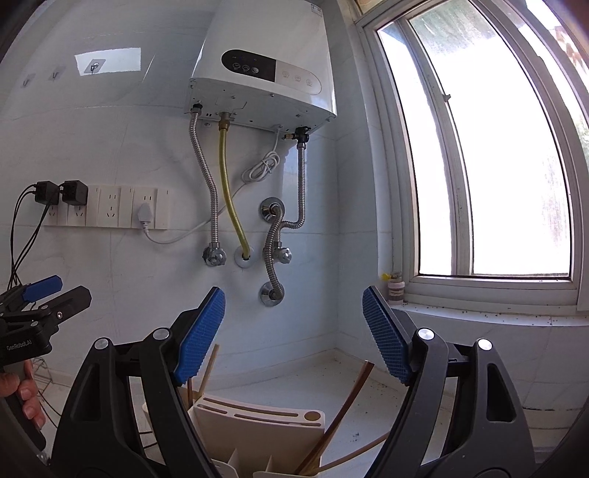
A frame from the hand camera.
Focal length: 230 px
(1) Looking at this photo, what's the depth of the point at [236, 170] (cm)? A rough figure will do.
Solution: 52
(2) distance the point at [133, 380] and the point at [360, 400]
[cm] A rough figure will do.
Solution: 54
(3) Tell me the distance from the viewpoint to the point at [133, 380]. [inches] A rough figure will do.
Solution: 14
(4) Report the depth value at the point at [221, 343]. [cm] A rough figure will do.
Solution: 48
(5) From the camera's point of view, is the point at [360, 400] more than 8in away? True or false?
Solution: True.
